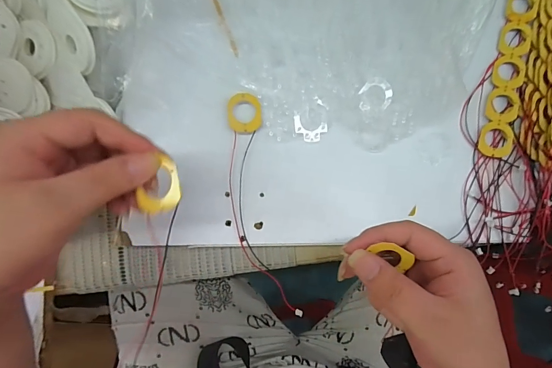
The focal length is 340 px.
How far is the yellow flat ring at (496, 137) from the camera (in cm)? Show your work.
Endpoints: (496, 120), (496, 158)
Physical size ≈ 3.9 cm
Apparent size = 158 - 120 = 38 px
Depth = focal length · physical size / apparent size = 340 · 3.9 / 38 = 34.9 cm
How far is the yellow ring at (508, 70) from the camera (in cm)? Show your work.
Endpoints: (492, 71), (525, 71)
Physical size ≈ 3.6 cm
Apparent size = 525 - 492 = 33 px
Depth = focal length · physical size / apparent size = 340 · 3.6 / 33 = 37.1 cm
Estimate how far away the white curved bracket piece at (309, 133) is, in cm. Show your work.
Endpoints: (293, 121), (327, 131)
Physical size ≈ 3.5 cm
Apparent size = √((327 - 293)² + (131 - 121)²) = 35 px
Depth = focal length · physical size / apparent size = 340 · 3.5 / 35 = 34.0 cm
